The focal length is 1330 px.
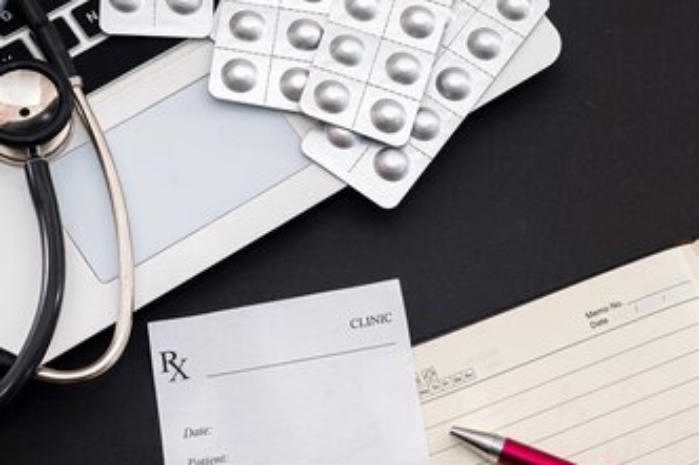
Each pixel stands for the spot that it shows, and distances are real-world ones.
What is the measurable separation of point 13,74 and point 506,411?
303mm

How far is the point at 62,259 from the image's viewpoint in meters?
0.65

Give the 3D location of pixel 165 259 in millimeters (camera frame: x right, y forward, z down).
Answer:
(-94, 677, 14)

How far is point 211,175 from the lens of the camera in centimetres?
70

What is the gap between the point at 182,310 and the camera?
0.69 meters

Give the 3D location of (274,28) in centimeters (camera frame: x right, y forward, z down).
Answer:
(-4, 72, -11)

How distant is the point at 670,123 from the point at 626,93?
0.10 feet

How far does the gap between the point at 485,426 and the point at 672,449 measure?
0.10 meters

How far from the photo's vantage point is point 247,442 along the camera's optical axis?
2.20 feet

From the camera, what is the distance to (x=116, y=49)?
71 cm

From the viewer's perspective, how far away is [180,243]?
0.68 m

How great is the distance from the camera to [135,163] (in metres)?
0.69

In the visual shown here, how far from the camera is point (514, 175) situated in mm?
734

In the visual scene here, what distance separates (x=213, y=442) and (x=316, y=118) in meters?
0.18

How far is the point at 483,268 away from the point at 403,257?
43 millimetres

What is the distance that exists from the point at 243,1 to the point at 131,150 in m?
0.10

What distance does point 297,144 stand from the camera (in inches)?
27.9

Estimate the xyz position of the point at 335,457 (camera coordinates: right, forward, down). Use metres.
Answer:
(-0.01, 0.67, 0.11)
